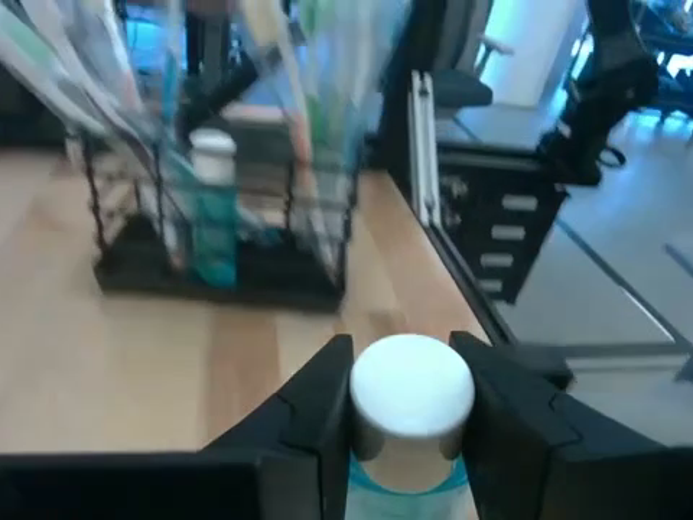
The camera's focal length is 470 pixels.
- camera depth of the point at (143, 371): 249 millimeters.
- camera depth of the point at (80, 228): 346 millimeters.
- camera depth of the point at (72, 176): 404 millimeters.
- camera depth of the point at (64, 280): 298 millimeters.
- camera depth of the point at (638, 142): 4083 millimeters.
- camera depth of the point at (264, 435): 61 millimeters.
